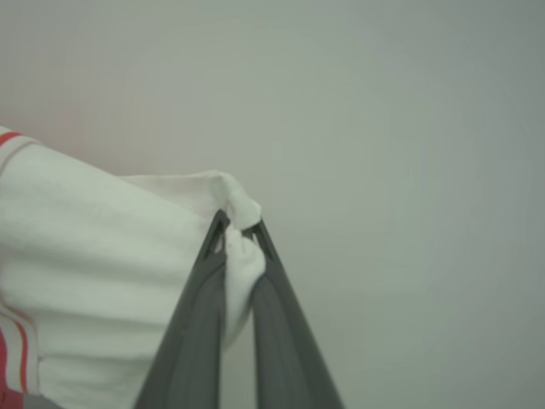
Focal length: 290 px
Let me know the depth of the surface at (509,84). Measure in mm. No need to be exact.
Answer: Roughly 223 millimetres from the viewpoint.
Along the viewing direction, how far away is the surface at (344,252)? Measure in mm. No need to be exact.
Answer: The depth is 261 millimetres.
Range to the surface at (292,226)? Measure in mm. No need to be exact.
Answer: The camera is 249 millimetres from the surface at (292,226).
Which is closer to the camera if you compare the surface at (472,247) and the surface at (463,47)?
Answer: The surface at (463,47), it seems.
From where the camera stands, is the surface at (404,192) or the surface at (375,20) closer?
Answer: The nearer one is the surface at (375,20).
How distant is the surface at (344,252) from the surface at (463,47)? Measure in mm. No need to be exact.
Answer: 177 millimetres
How far off is the surface at (292,226) from the surface at (375,20)? Measure in mm. No need to be exact.
Answer: Close to 163 millimetres.
